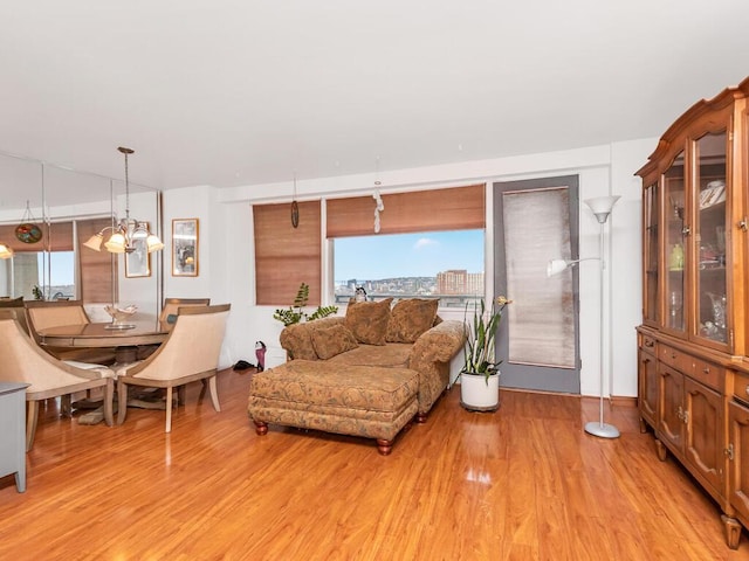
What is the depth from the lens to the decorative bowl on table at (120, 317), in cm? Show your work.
Opposite edges: (104, 309), (136, 309)
True size across the view ≈ 29.0 cm
Size in pixels = 136 - 104 = 32 px
Focal length ≈ 390 px
Depth = focal length · true size / size in pixels = 390 · 29.0 / 32 = 353.4 cm
